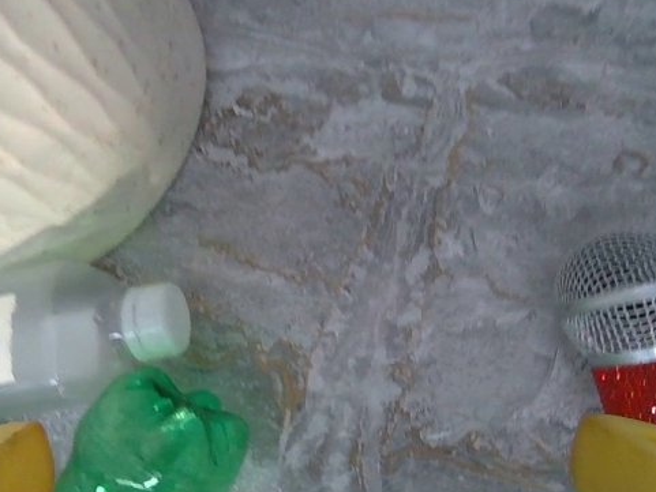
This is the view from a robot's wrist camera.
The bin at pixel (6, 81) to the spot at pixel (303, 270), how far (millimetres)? roughly 138mm
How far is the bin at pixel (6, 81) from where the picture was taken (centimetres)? The bin at pixel (6, 81) sits about 15.1cm away.
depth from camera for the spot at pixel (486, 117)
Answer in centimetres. Approximately 25.2cm.
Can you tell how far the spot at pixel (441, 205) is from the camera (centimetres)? The spot at pixel (441, 205) sits about 24.3cm away.
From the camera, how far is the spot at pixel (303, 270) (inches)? Maybe 9.6in.
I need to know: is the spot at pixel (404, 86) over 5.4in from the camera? yes
